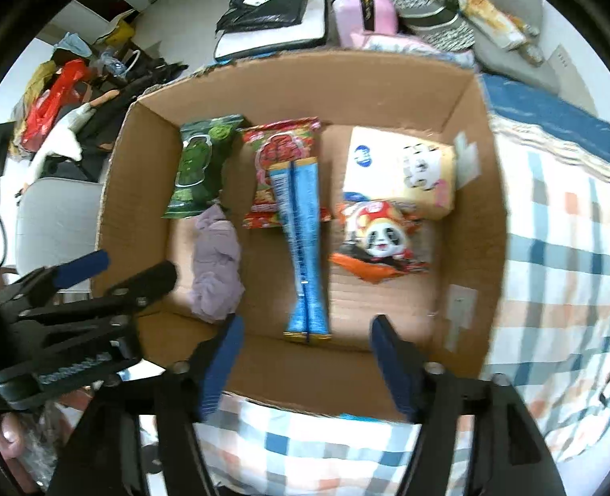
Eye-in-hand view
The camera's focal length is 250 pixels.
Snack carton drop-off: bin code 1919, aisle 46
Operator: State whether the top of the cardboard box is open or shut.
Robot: Open
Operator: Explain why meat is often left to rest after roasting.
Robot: Resting lets the juices settle back through the meat, so less runs out when it is cut.
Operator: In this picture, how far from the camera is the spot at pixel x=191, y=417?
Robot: 5.4 cm, roughly.
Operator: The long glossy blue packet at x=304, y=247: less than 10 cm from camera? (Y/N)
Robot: N
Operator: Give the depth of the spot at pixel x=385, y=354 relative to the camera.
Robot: It's about 9.1 cm away.
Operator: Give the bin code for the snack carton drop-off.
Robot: 1919
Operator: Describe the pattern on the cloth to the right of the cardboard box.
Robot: It has a checked pattern in blue, white and pale orange.
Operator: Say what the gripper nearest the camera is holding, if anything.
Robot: It isn't holding anything; its jaws are open and empty.
